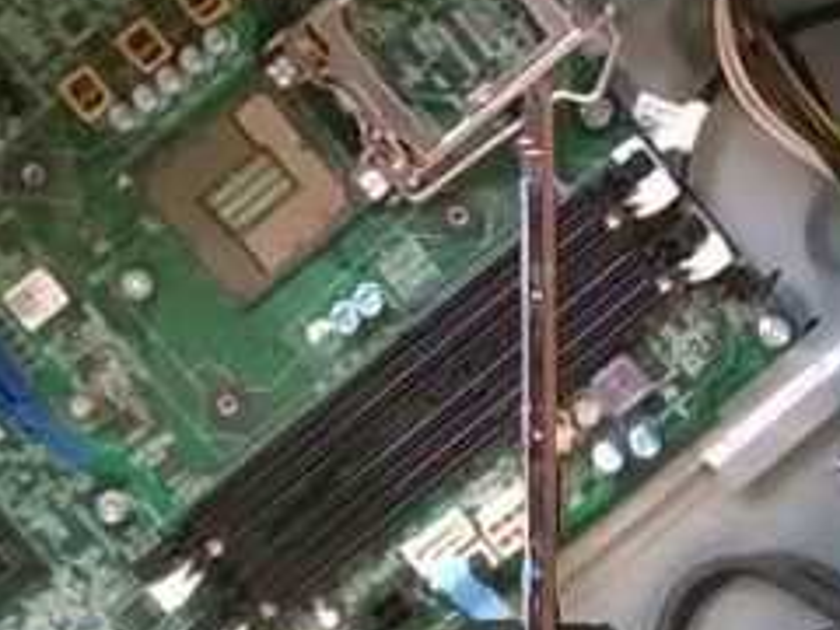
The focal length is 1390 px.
Input: How wide does the hand have to open to take the processor chip at 250,190?
Output: approximately 4 centimeters
Input: From the processor chip at 250,190, how far is the motherboard at 40,260?
Output: approximately 6 centimeters
